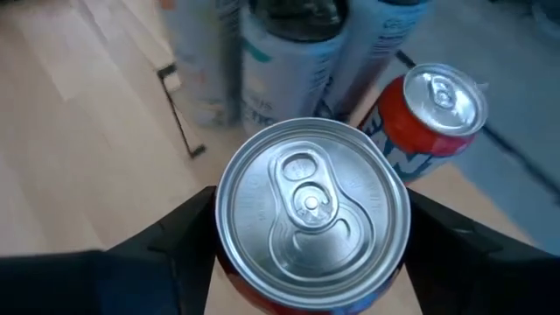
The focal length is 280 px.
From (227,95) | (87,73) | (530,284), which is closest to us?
(530,284)

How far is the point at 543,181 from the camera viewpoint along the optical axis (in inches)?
60.01

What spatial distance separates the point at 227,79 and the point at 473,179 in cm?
165.1

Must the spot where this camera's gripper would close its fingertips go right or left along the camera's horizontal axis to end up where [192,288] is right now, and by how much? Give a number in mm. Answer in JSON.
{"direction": "left", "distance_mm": 35}

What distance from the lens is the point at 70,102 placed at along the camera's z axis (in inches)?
17.16

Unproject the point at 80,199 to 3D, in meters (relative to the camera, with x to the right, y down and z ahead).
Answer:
(-0.267, 0.057, 0.377)

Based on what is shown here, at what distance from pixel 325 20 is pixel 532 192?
6.202ft

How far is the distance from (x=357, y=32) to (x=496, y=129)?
6.287 ft

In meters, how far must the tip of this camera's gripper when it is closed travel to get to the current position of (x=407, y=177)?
0.118

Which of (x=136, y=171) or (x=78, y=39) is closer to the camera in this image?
(x=136, y=171)

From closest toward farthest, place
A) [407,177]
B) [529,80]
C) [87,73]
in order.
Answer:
1. [407,177]
2. [87,73]
3. [529,80]

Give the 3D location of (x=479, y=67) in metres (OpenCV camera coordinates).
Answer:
(1.314, -0.589, 1.858)

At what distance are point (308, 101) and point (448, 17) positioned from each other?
2.419 metres

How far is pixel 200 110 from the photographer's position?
0.831 feet

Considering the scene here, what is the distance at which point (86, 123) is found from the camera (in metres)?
0.424

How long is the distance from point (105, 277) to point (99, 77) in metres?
0.518

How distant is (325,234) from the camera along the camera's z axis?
7.8 centimetres

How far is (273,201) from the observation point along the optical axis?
82mm

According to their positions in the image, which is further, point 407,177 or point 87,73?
point 87,73

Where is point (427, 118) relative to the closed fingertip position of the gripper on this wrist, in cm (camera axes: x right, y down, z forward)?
(7.5, -4.1, 5.6)

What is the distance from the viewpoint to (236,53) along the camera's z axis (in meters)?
0.194

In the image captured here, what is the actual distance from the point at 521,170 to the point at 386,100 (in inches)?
72.69

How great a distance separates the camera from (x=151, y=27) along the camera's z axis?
52.0cm

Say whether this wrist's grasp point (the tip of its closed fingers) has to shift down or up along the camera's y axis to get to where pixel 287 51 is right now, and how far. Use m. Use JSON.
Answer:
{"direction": "up", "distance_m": 0.070}

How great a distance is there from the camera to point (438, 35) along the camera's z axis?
194.7 centimetres

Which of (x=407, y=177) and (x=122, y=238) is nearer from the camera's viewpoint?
(x=407, y=177)

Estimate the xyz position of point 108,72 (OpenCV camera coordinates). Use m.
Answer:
(-0.285, -0.141, 0.468)
